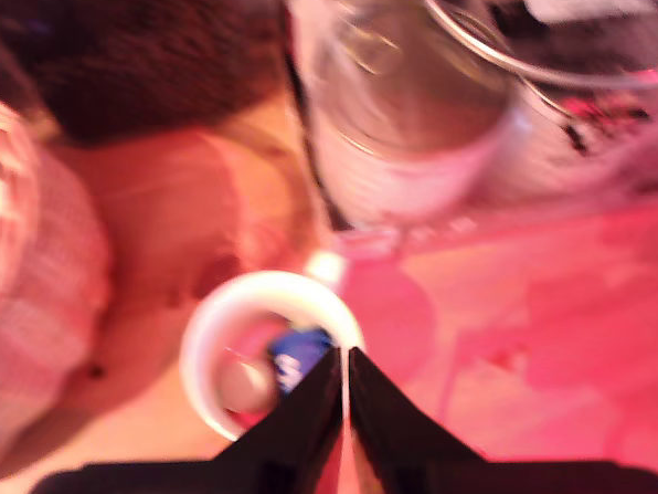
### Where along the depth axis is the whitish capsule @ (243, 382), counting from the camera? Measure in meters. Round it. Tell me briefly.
It's about 0.26 metres away.

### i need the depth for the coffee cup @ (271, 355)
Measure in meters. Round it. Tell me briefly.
Approximately 0.29 metres.

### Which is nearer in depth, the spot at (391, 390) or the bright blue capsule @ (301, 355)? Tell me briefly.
The nearer one is the spot at (391, 390).

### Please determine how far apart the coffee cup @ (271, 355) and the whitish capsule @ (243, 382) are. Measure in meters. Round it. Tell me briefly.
roughly 0.03 metres

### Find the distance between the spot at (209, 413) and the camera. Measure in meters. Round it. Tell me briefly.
0.22 metres or so.

